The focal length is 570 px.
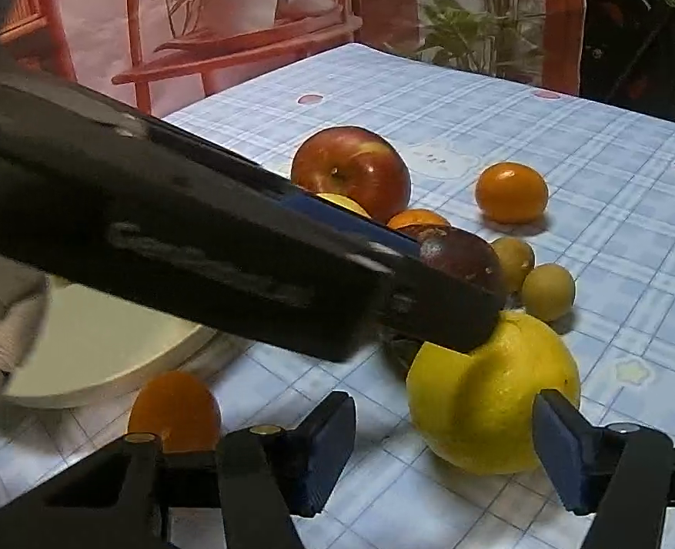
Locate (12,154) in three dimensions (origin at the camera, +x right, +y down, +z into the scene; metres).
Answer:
(-0.047, -0.016, 0.072)

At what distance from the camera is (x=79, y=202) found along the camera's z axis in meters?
0.078

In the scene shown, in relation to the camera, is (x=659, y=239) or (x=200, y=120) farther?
(x=200, y=120)

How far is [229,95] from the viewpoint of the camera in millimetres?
592

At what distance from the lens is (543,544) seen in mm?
171

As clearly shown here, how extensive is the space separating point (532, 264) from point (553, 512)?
5.05 inches

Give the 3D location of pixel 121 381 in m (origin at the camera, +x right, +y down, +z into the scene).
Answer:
(-0.097, 0.047, 0.241)

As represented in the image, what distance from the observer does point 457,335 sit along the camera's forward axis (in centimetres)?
14.3

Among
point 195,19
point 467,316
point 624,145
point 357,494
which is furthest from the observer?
point 195,19

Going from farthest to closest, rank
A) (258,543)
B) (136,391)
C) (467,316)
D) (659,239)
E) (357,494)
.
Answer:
(659,239) > (136,391) > (357,494) > (467,316) > (258,543)

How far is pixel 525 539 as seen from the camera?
17.5 cm

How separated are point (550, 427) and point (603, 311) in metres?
0.167

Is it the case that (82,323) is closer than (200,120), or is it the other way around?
(82,323)

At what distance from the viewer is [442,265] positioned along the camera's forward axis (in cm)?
22.2

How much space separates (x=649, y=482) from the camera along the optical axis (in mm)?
71

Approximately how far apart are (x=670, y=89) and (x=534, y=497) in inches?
45.91

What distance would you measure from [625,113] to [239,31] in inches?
28.94

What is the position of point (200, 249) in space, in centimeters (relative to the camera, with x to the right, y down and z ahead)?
(-2.1, -0.4, 8.7)

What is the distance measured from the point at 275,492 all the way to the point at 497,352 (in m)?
0.107

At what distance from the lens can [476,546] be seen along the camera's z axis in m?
0.177

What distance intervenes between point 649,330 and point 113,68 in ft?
3.146

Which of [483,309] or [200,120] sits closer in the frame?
[483,309]

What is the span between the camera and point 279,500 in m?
0.076
